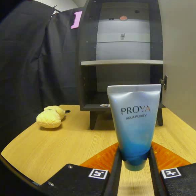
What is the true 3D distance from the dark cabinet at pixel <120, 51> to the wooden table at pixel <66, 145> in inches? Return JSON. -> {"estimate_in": 24.5}
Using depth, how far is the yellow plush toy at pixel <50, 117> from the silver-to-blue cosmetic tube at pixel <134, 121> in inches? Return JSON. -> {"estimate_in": 18.9}
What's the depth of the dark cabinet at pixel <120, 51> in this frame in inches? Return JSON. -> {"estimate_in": 23.6}
